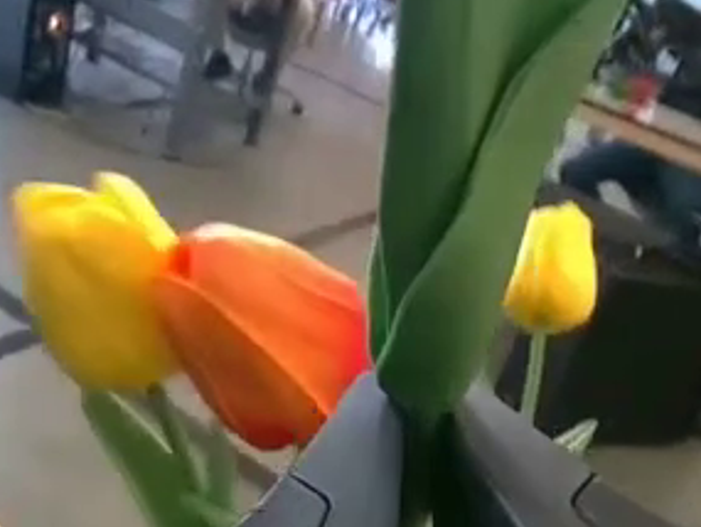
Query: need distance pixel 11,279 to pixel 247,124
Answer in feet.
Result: roughly 5.8ft
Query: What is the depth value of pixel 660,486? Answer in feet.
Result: About 7.7ft from the camera.
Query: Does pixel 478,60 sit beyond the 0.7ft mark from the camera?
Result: nope
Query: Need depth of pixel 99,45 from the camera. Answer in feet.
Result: Estimated at 11.6ft.
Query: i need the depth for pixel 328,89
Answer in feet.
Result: Approximately 16.5ft.
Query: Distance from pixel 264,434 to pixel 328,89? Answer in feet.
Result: Estimated: 16.5ft.
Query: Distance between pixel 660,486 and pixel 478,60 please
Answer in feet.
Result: That's roughly 8.3ft.
